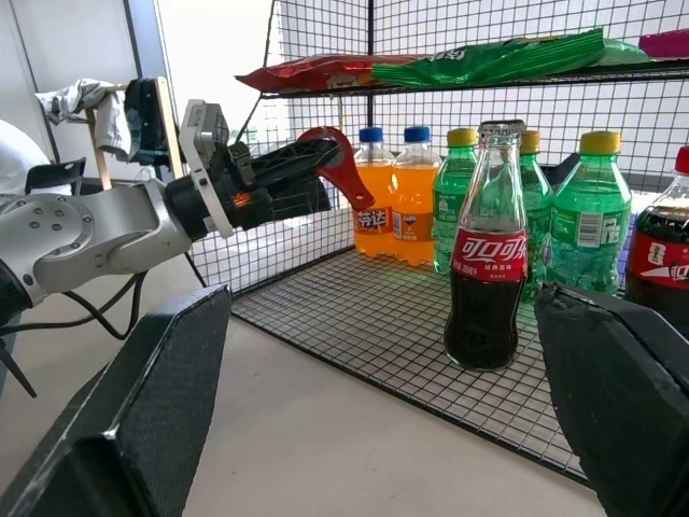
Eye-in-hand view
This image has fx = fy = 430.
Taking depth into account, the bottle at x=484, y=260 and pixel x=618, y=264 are 16 cm apart.
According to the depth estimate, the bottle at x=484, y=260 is 29 cm from the camera.
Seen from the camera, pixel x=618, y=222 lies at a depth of 35 cm.
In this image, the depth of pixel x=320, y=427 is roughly 28 cm.
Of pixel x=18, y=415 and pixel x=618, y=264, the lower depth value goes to pixel x=18, y=415.
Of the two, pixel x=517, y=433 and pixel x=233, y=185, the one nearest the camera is pixel x=517, y=433.
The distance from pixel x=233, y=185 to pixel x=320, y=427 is 18 cm.
